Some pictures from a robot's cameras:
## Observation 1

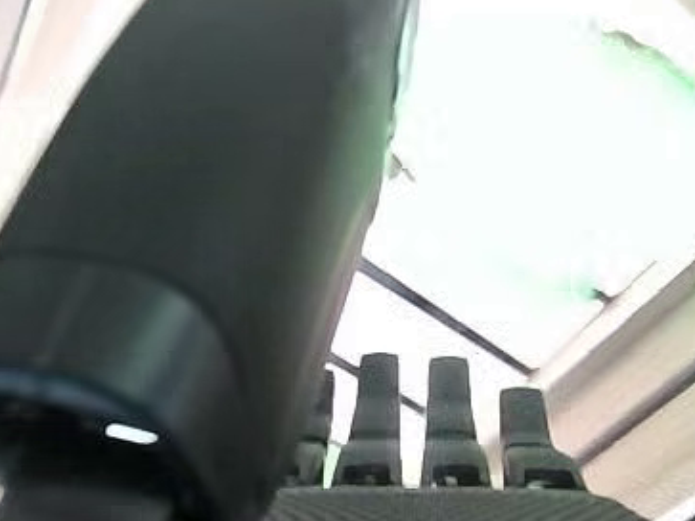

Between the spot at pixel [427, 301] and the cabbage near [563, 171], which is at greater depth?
The spot at pixel [427, 301].

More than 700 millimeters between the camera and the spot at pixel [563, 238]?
Nope.

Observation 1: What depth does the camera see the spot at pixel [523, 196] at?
329 millimeters.

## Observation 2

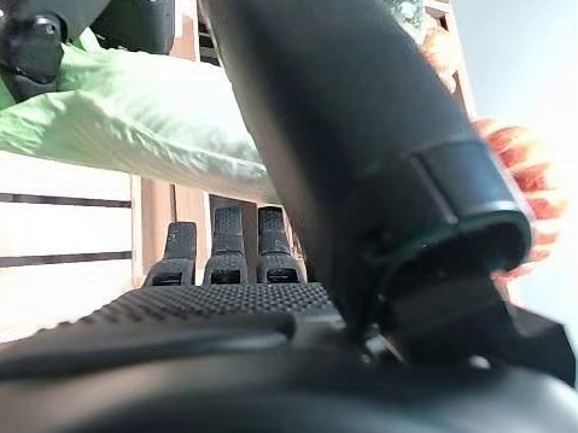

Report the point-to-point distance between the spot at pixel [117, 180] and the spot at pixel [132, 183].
22 millimeters.

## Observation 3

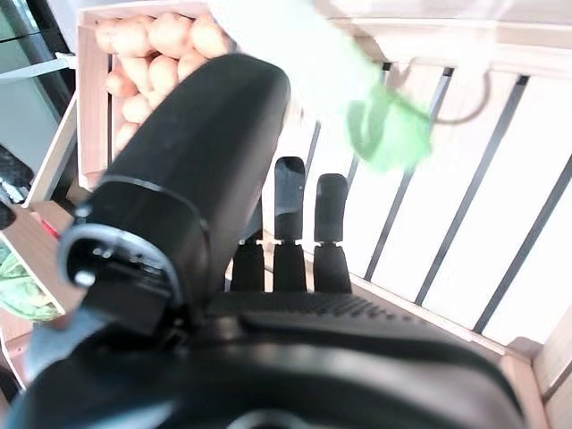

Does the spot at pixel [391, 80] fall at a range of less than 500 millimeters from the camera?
Yep.

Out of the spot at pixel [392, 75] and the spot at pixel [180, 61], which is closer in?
The spot at pixel [392, 75].

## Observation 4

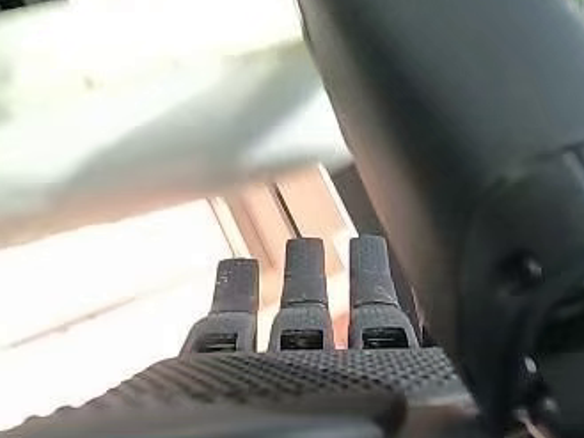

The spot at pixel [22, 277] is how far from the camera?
423 millimeters.

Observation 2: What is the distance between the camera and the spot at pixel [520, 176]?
473 millimeters.

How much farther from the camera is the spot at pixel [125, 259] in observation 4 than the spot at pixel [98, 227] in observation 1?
412 millimeters.

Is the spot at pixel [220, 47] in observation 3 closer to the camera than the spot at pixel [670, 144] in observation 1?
Nope.

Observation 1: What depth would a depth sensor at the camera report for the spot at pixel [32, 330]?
51 millimeters.

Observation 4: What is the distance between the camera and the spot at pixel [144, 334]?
449 millimeters.

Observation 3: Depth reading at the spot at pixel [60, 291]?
355 millimeters.

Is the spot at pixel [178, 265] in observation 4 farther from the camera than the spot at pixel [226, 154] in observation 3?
Yep.

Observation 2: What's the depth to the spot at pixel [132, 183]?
518 millimeters.

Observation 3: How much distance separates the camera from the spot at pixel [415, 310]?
381 millimeters.

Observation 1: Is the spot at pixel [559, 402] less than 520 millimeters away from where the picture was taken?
Yep.

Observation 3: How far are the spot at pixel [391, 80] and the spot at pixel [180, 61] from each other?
324 millimeters.

